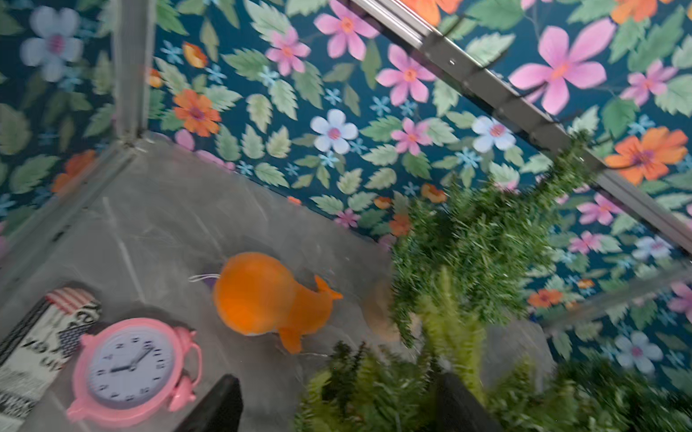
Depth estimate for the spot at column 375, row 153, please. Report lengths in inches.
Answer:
Close to 23.3 inches.
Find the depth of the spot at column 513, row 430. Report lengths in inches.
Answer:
I'd estimate 5.7 inches.
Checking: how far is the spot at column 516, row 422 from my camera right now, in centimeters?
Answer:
It's 14.4 centimeters away.
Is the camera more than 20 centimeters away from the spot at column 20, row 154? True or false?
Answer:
true
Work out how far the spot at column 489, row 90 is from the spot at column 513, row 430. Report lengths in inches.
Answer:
Approximately 17.5 inches.
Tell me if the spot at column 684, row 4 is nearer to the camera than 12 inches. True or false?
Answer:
false
